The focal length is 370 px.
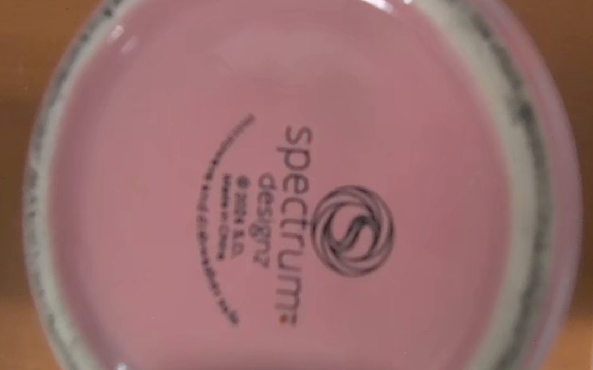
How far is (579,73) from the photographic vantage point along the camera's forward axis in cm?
14.2

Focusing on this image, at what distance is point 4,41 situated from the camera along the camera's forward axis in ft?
0.700

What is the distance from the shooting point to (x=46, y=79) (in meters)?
0.206

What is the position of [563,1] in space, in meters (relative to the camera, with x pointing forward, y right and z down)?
(0.145, 0.115, -0.073)

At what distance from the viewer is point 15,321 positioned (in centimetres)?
20.6

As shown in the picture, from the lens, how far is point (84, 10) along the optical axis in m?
0.202

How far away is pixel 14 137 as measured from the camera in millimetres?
210

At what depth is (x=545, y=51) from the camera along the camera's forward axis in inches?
5.75

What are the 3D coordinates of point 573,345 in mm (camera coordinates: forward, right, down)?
(139, 117, 64)

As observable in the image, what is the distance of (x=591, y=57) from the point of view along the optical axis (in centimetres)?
14.1

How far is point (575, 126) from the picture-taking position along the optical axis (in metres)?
0.142
